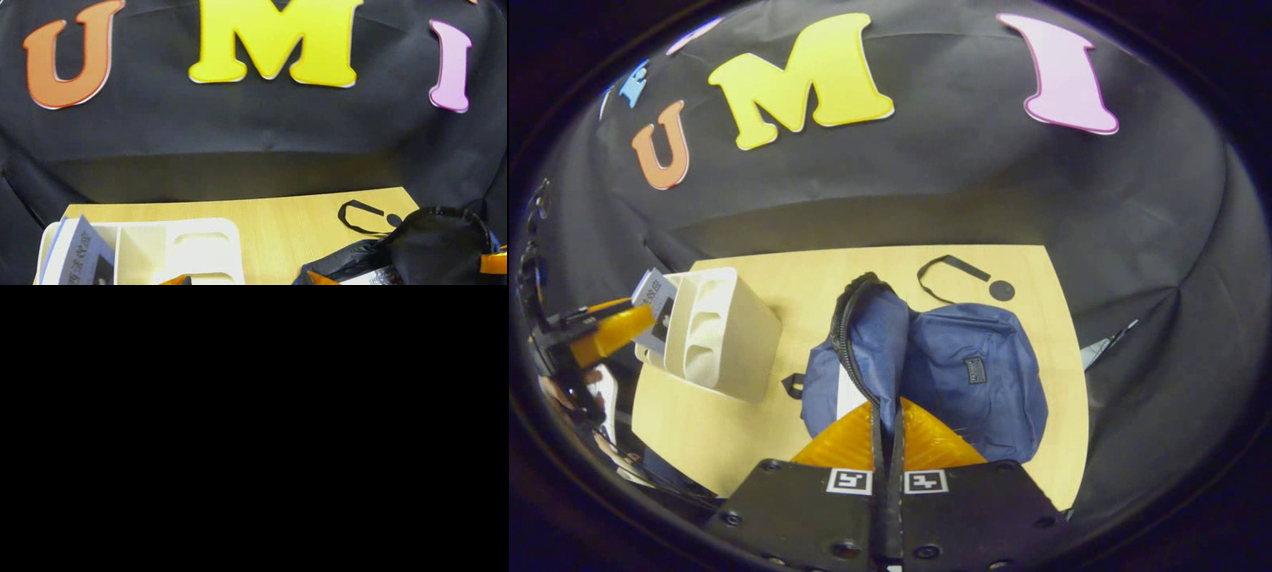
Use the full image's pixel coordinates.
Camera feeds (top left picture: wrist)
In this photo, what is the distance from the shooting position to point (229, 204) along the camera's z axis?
1.854ft

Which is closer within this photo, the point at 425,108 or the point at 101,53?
the point at 101,53

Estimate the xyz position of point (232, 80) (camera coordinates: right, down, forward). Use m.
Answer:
(-0.037, -0.130, 0.392)

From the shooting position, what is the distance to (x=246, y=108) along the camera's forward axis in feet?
1.411

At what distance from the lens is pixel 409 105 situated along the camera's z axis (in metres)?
0.437

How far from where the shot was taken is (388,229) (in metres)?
0.448

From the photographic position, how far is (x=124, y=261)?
236 millimetres

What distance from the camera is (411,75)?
39.5 cm

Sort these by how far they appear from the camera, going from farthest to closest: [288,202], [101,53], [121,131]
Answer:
[288,202], [121,131], [101,53]

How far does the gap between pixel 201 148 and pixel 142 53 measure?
258 mm

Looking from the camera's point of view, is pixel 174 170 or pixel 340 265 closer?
pixel 340 265

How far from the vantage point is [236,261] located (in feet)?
0.792

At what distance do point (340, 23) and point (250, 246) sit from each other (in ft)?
1.808

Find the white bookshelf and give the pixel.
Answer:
(195, 261)

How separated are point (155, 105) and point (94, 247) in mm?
308

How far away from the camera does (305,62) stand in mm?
383

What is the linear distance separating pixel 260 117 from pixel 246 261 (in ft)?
1.104

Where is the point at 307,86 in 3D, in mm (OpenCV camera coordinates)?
(99, -124, 407)
